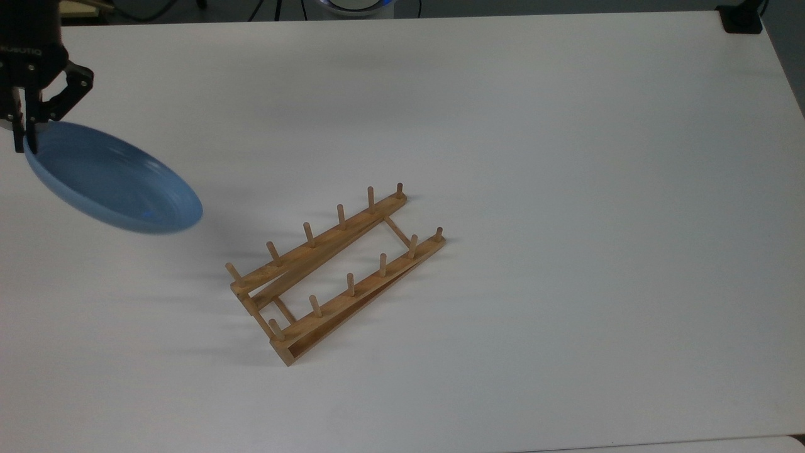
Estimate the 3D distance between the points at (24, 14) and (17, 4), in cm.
0.9
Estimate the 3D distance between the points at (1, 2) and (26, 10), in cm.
1.8
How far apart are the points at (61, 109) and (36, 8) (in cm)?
10.8
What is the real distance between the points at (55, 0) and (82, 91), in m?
0.090
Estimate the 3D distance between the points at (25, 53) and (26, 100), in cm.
4.7
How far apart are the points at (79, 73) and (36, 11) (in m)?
0.077
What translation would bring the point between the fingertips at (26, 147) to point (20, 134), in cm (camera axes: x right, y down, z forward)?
0.6, -1.1, -1.9
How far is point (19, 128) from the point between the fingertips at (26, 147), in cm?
3.0
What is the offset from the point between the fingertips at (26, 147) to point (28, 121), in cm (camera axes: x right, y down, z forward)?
2.1, -2.3, -2.8
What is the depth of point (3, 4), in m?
0.472
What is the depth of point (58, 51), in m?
0.534
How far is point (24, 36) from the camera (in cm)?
49.4
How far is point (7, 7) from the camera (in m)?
0.475
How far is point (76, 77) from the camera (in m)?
0.559
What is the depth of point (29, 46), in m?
0.502
